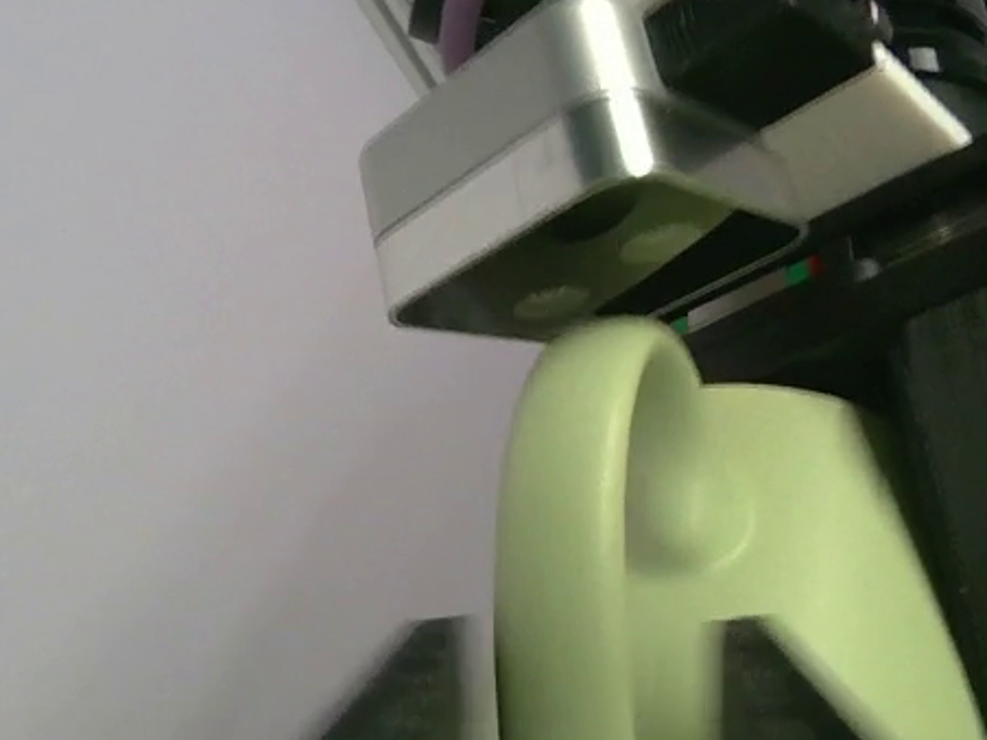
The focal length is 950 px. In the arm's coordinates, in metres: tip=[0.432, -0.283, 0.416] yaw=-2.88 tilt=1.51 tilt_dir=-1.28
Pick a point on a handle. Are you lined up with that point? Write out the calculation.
Handle: pixel (579, 531)
Spot straight below the gripper: (587, 673)
Error right in the picture ≈ 0.009 m
Error up in the picture ≈ 0.001 m
Picture right, in the arm's axes = (cos(yaw), sin(yaw)) = (cos(-2.88), sin(-2.88)) = (-0.966, -0.259)
Picture up, in the arm's axes = (-sin(yaw), cos(yaw)) = (0.259, -0.966)
Move = error right * picture right + error up * picture up = 0.009 * (-0.966, -0.259) + 0.001 * (0.259, -0.966) = (-0.008, -0.003) m
Goal = tip + move = (0.432, -0.283) + (-0.008, -0.003) = (0.424, -0.286) m
Distance to move = sqrt((-0.008)^2 + (-0.003)^2) = 0.009 m
Lined up (within 0.02 m)? 0.009 < 0.02, so yes
